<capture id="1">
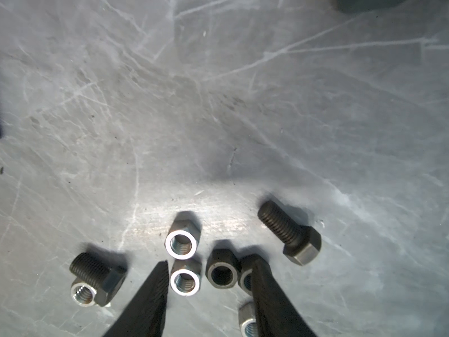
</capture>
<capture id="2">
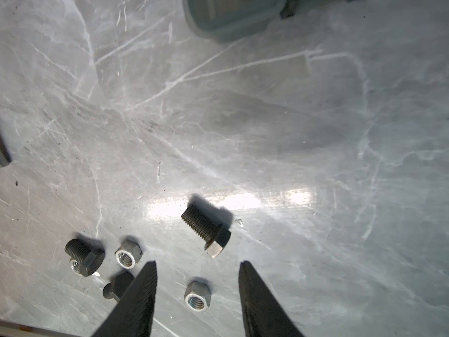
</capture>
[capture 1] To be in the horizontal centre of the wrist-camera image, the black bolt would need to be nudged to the right.
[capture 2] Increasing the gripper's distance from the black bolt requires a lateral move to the right.
